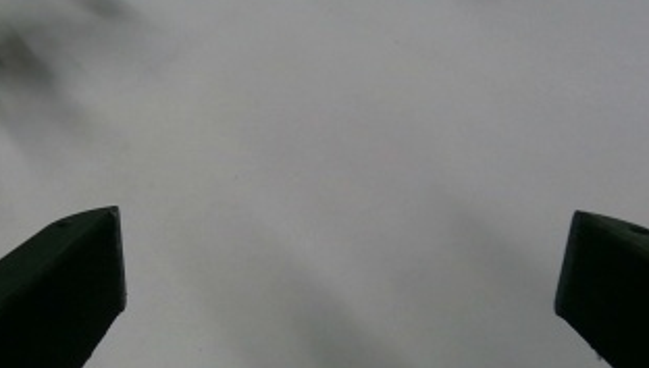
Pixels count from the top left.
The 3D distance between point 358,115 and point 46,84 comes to 225 mm.
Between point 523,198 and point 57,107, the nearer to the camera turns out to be point 523,198.
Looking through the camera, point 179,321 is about 196 mm away.
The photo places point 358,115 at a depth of 247 mm.
